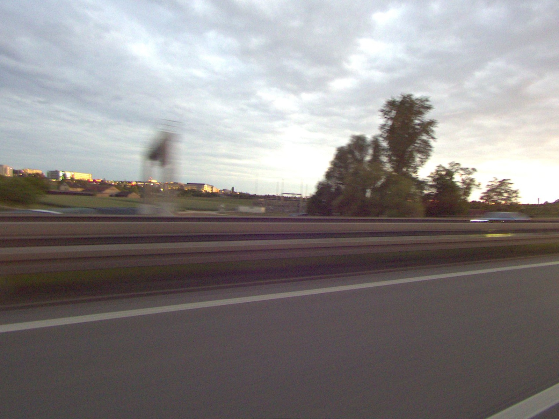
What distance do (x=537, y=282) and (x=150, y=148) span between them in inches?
1509

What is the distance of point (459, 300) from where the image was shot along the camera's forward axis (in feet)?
19.5

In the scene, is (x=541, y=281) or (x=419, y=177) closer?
(x=541, y=281)

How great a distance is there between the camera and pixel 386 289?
6.63m

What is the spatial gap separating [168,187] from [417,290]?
965 inches

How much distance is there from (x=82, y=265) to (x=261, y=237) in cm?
566

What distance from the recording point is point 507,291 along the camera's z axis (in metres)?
6.68

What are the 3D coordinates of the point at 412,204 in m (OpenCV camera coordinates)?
(27.63, -1.06, 70.82)

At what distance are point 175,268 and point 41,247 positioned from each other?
3.23 metres

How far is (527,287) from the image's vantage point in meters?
7.10

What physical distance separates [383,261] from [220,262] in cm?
478

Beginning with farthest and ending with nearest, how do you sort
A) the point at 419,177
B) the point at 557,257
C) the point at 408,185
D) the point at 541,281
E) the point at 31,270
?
the point at 419,177 > the point at 408,185 > the point at 557,257 > the point at 541,281 > the point at 31,270

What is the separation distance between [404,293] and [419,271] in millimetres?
2687

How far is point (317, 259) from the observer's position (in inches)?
342

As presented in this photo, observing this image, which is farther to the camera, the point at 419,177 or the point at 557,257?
the point at 419,177

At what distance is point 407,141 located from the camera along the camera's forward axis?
7312cm

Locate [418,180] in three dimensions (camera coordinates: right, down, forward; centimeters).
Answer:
(3065, -611, 7525)

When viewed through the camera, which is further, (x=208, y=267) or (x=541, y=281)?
(x=541, y=281)

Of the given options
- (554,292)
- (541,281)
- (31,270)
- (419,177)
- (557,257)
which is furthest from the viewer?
(419,177)

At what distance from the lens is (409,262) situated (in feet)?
30.7

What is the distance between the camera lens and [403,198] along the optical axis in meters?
71.1

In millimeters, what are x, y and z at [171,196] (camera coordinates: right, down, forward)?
(-8796, -987, 28067)

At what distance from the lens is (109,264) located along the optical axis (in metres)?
5.65
